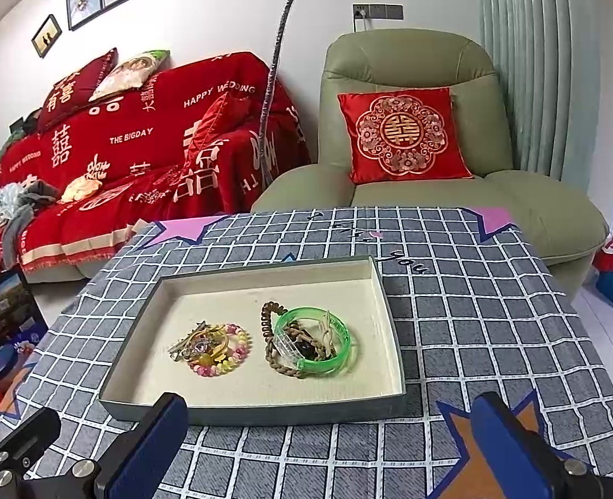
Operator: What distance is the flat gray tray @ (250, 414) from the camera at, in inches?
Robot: Roughly 9.7 inches from the viewpoint.
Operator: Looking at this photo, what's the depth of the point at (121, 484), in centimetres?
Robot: Around 5.7 centimetres.
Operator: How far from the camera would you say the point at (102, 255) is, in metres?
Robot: I'd say 1.227 metres.
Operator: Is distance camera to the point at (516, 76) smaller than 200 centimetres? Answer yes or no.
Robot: Yes
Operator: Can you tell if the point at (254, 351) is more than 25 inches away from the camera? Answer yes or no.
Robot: No
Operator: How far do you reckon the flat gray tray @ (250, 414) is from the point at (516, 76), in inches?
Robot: I get 59.1 inches.
